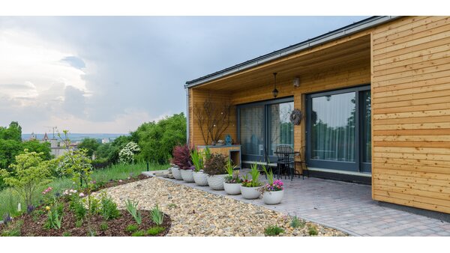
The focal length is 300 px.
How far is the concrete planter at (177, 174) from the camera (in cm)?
770.3
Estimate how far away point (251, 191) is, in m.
5.18
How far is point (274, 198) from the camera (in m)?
4.72
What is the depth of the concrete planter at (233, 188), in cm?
561.7
